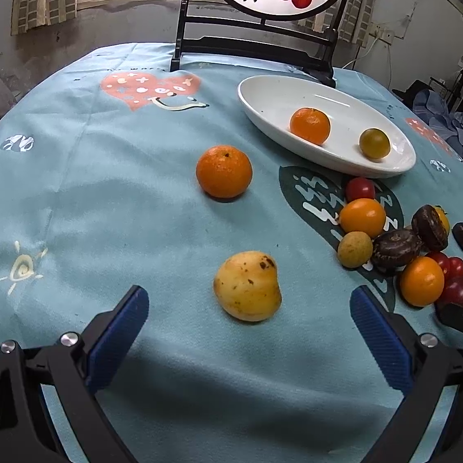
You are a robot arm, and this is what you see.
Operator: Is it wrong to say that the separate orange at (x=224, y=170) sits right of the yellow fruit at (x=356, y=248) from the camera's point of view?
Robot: yes
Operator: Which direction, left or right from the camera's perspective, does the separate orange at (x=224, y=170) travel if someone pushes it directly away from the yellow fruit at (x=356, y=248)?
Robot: left
